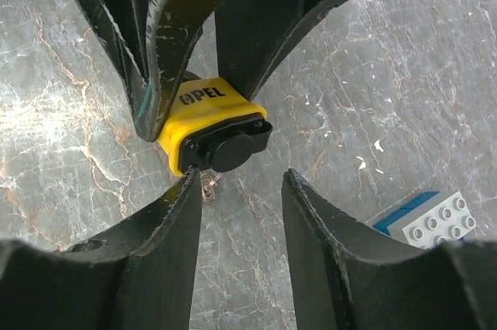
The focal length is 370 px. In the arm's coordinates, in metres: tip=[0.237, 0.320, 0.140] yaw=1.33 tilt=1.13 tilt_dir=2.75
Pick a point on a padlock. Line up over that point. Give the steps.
Padlock: pixel (214, 111)
Going straight down, the gripper lands at: (189, 194)
Gap right in the picture ≈ -0.009 m (measured in the arm's xy plane; from this camera angle, the point appears right of the landing spot)
Gap up in the picture ≈ 0.030 m
Picture right, in the arm's axes = (cos(yaw), sin(yaw)) = (cos(1.33), sin(1.33)) = (0.238, 0.971)
Picture up, in the arm's axes = (-sin(yaw), cos(yaw)) = (-0.971, 0.238)
Move = gap right × picture right + gap up × picture up = -0.009 × (0.238, 0.971) + 0.030 × (-0.971, 0.238) = (-0.031, -0.002) m
Target = tip + move = (0.237, 0.320) + (-0.031, -0.002) = (0.206, 0.318) m
Length of the move = √((-0.031)² + (-0.002)²) = 0.031 m
Lined up before the move (within 0.02 m)? 0.031 ≥ 0.02, so no
